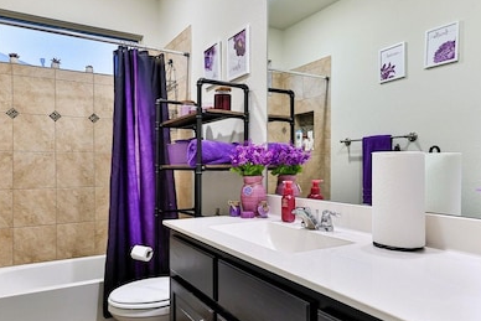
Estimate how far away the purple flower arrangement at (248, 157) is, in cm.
162.7
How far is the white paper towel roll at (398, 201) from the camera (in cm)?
94.2
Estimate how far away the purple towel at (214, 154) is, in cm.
183.4
